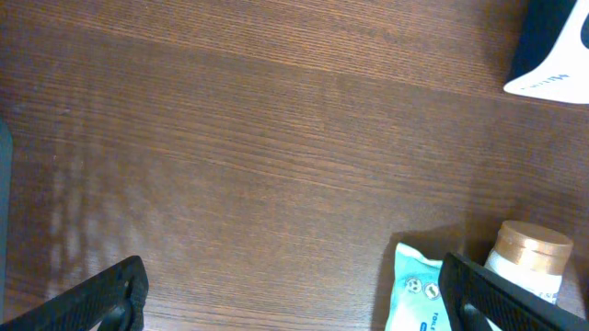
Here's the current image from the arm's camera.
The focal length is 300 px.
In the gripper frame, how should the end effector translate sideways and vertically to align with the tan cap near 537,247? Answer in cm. right: 19.5 cm / down: 9.2 cm
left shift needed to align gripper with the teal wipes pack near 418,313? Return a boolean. false
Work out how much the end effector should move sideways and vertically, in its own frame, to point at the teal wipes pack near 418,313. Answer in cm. right: 10.9 cm / down: 16.1 cm
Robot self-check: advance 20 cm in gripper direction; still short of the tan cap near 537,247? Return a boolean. false
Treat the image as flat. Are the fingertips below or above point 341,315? above
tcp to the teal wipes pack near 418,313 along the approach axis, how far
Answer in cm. 10.7 cm
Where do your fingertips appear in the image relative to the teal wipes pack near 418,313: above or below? above
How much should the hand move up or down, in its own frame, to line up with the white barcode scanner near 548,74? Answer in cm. up: 3.6 cm
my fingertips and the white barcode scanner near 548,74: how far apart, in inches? 10.0 in
